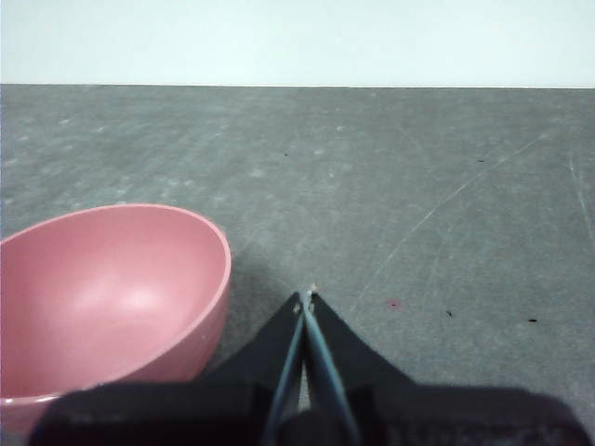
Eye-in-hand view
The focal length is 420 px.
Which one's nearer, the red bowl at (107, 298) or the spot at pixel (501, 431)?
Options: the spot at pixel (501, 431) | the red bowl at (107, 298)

the spot at pixel (501, 431)

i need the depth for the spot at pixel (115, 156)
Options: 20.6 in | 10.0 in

20.6 in

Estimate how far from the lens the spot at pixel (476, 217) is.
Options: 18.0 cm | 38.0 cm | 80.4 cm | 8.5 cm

38.0 cm

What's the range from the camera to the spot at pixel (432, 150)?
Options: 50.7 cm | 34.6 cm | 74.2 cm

50.7 cm

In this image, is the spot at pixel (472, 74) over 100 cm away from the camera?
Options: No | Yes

No

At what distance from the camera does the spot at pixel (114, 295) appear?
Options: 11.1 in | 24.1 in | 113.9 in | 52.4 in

11.1 in

